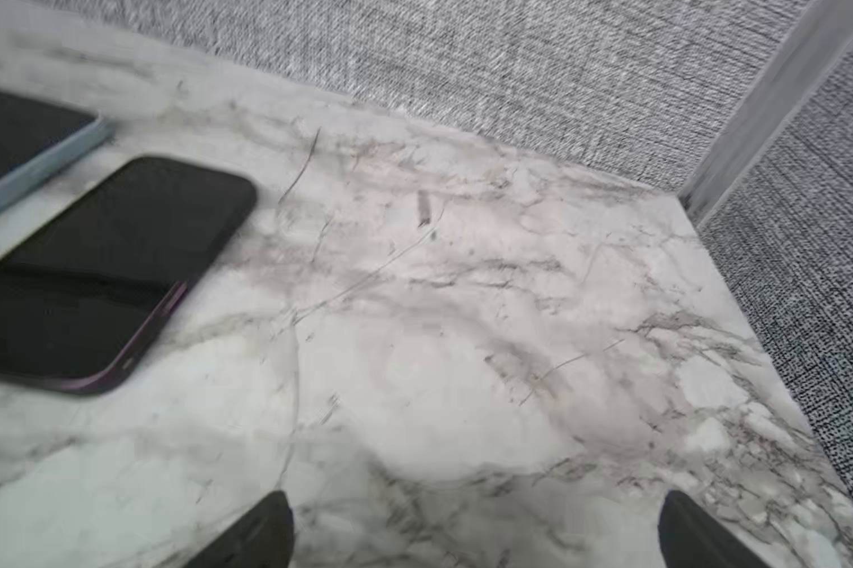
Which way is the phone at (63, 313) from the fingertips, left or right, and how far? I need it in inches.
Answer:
Around 7.2 in to the left.
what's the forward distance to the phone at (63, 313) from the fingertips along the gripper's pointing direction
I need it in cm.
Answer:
Still 8.9 cm.
